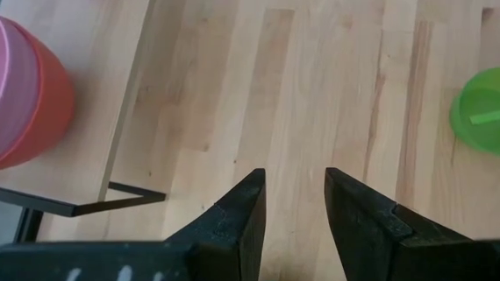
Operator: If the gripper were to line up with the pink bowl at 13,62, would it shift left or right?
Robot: left
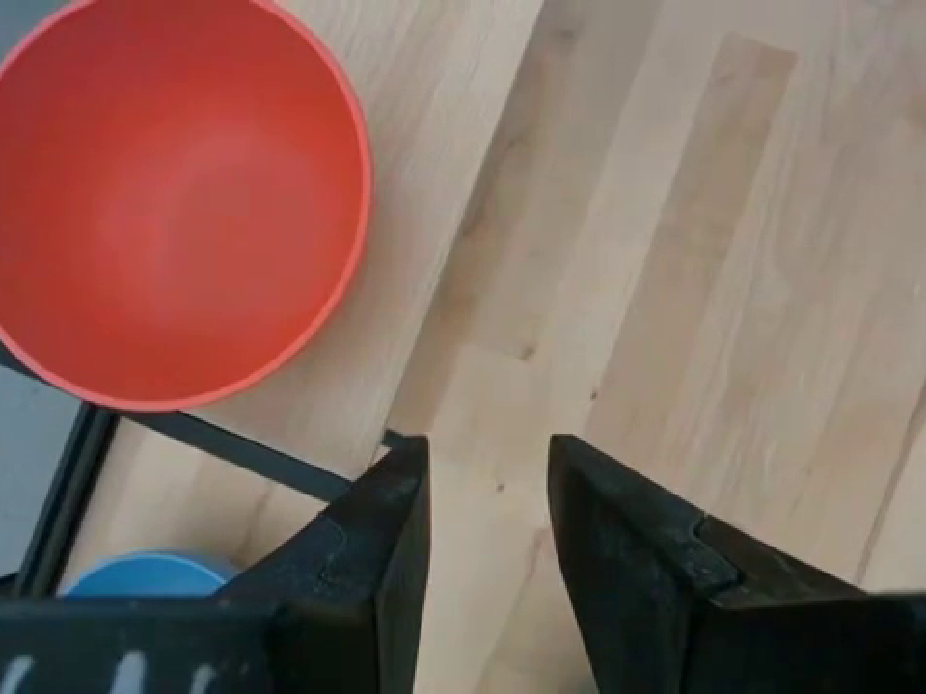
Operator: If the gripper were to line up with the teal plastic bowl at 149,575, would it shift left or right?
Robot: left
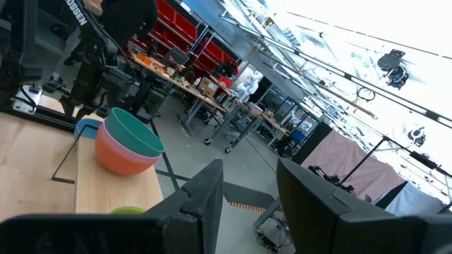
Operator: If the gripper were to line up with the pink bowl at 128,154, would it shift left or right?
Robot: left
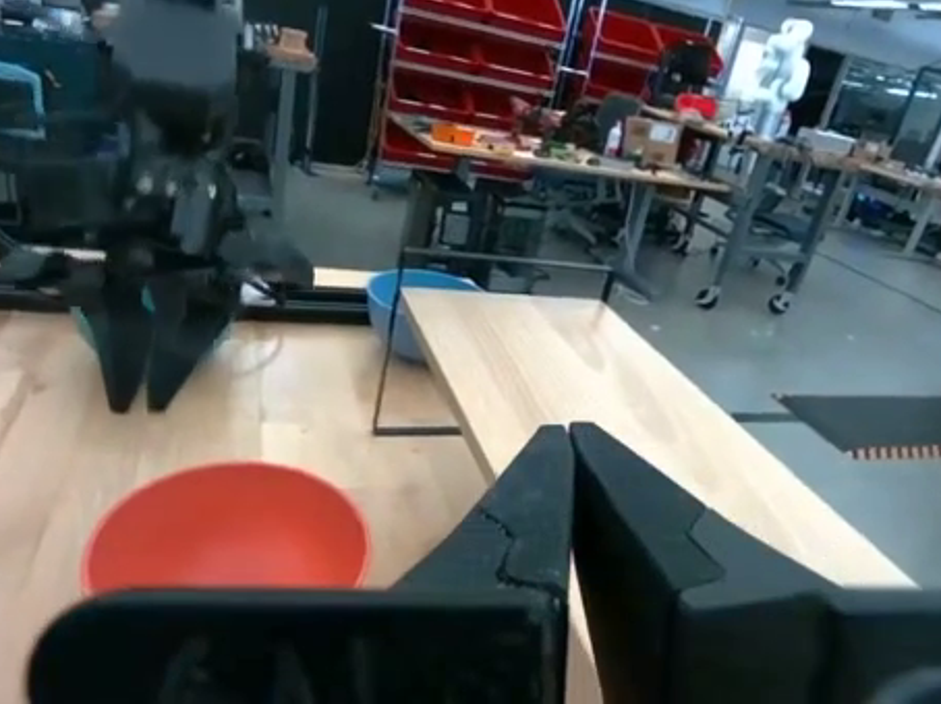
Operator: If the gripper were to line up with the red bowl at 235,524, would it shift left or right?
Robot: left
